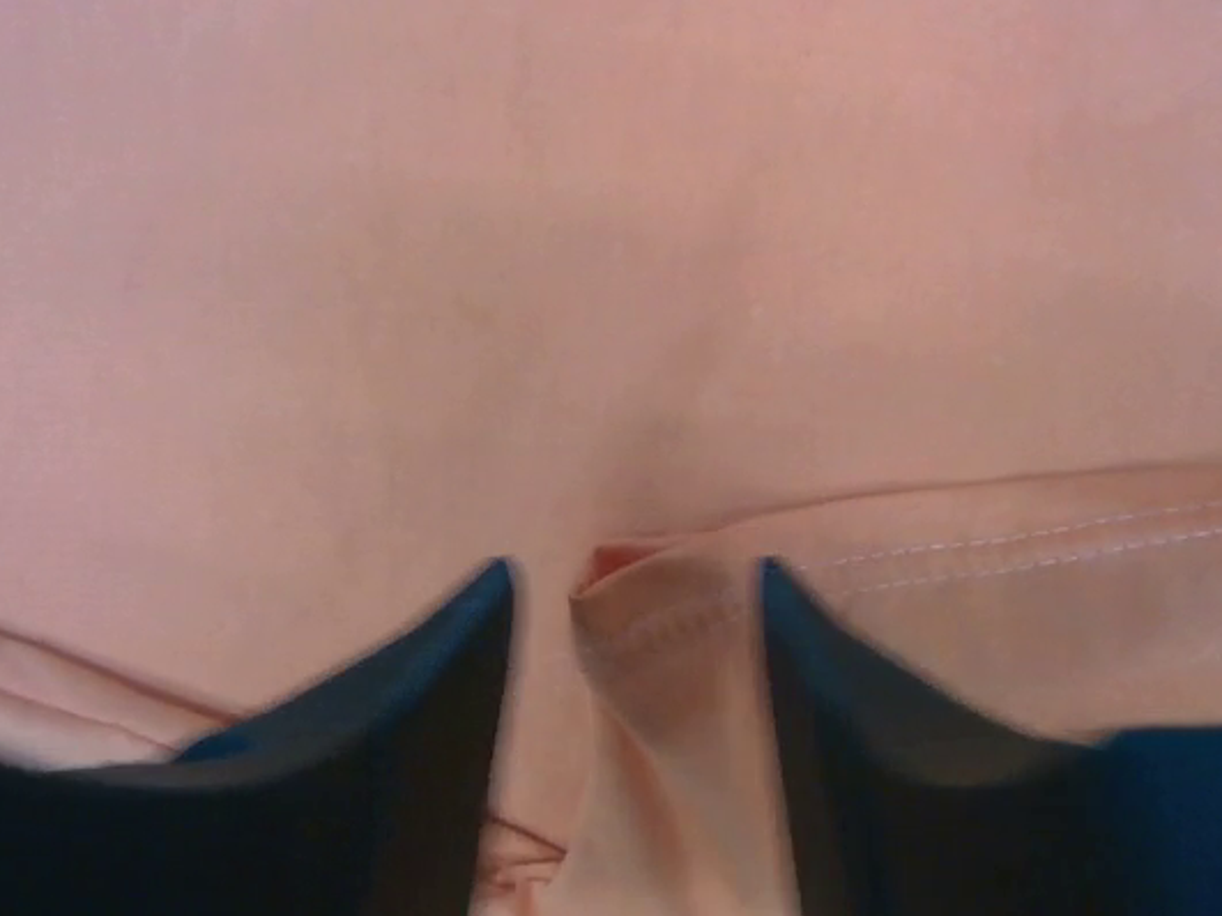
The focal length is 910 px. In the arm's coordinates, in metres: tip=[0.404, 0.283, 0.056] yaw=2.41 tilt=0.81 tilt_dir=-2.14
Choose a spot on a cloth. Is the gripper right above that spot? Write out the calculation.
Cloth: pixel (383, 247)
Going straight down, the gripper lands at: (666, 546)
Error right in the image ≈ -0.059 m
Error up in the image ≈ 0.061 m
Image right, in the arm's axes = (cos(yaw), sin(yaw)) = (cos(2.41), sin(2.41)) = (-0.744, 0.668)
Image up, in the arm's axes = (-sin(yaw), cos(yaw)) = (-0.668, -0.744)
Move = error right * image right + error up * image up = -0.059 * (-0.744, 0.668) + 0.061 * (-0.668, -0.744) = (0.003, -0.085) m
New position = tip + move = (0.404, 0.283) + (0.003, -0.085) = (0.407, 0.198) m
Distance to move = sqrt(0.003^2 + (-0.085)^2) = 0.085 m
Lined up (within 0.02 m)? 0.085 >= 0.02, so no
